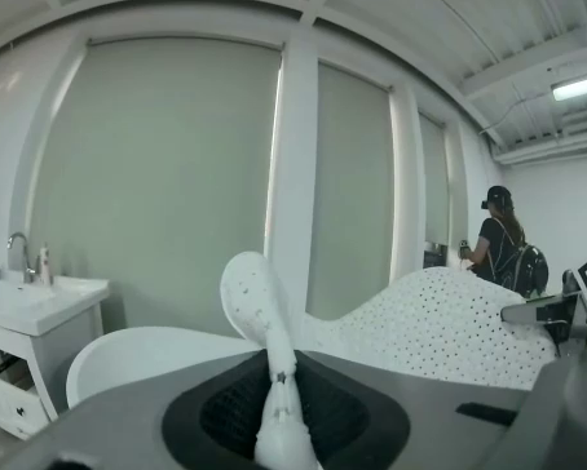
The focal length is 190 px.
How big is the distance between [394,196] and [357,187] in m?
0.38

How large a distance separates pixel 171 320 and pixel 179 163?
0.90m

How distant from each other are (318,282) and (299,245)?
0.36m

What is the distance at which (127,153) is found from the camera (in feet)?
2.84

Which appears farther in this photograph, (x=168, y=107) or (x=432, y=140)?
(x=432, y=140)

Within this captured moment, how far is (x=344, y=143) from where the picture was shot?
4.450 feet

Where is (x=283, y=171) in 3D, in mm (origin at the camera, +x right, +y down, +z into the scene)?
(-49, -341, 1017)

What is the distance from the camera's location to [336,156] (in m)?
1.33

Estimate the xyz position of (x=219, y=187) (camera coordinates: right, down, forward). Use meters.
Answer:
(-0.413, -0.272, 1.042)

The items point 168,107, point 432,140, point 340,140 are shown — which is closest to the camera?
point 168,107

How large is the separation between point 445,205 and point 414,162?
2.741ft

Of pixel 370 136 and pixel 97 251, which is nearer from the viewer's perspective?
pixel 97 251

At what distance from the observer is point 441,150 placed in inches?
72.12

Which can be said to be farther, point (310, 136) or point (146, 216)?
point (310, 136)

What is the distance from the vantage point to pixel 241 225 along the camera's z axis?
3.520ft

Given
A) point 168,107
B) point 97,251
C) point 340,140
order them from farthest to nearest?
point 340,140 → point 168,107 → point 97,251

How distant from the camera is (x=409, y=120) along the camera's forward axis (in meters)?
1.42

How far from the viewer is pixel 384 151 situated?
1.49 m

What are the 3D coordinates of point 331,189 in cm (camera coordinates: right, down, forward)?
(25.7, -31.1, 130.1)

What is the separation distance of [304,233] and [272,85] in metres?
1.05

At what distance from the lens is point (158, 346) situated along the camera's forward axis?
0.62 m

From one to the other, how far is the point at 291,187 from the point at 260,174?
0.23 metres

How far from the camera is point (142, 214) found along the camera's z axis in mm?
890
